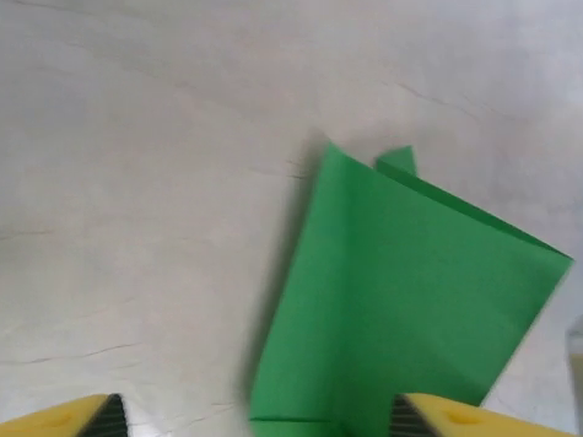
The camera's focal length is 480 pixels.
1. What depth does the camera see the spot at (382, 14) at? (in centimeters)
19.2 cm
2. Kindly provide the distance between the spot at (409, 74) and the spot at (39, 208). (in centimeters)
15.4 cm
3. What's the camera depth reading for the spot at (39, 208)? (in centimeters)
11.9 cm
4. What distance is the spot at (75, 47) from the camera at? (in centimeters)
12.1 cm
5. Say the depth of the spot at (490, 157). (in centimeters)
25.6 cm
